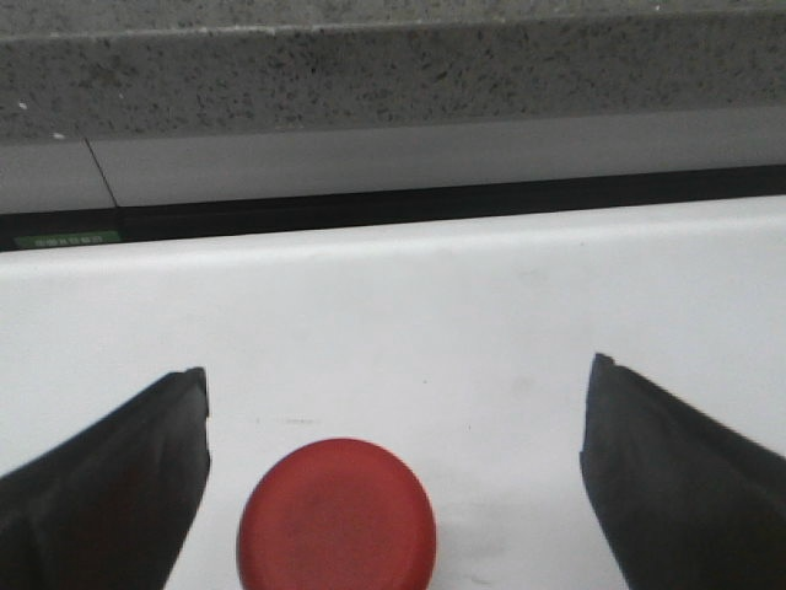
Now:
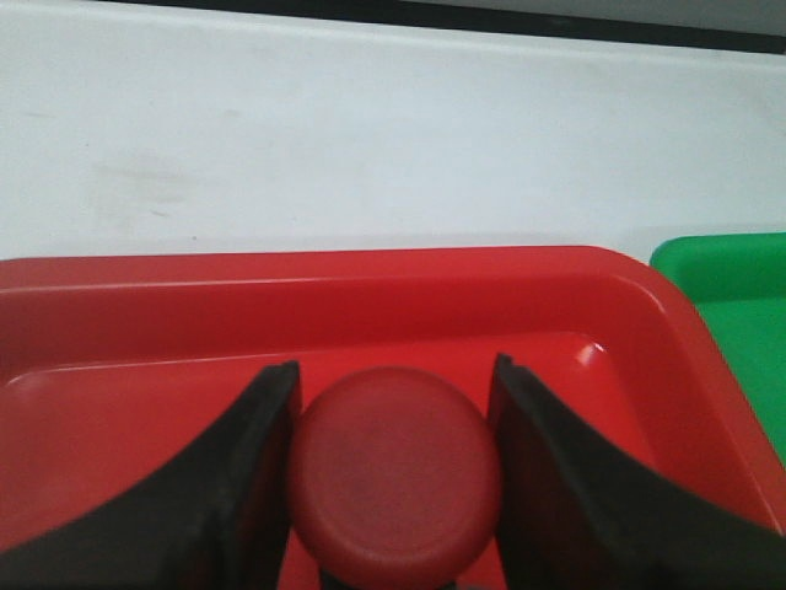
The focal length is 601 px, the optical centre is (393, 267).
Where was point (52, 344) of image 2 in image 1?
out of view
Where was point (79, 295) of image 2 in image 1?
out of view
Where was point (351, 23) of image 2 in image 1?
[621, 214]
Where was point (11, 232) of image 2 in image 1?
out of view
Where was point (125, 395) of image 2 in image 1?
out of view
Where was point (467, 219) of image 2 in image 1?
out of view
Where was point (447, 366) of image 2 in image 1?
out of view
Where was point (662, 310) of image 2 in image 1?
out of view
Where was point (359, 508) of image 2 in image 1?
moved
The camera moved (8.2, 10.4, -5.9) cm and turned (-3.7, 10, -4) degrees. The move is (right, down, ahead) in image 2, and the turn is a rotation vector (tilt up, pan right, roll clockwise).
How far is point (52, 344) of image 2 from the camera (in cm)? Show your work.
In image 1: out of view, so can't triangulate
Depth by eye ≈ 19.0 cm
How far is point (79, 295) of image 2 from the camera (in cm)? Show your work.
In image 1: out of view, so can't triangulate
Depth by eye ≈ 18.3 cm
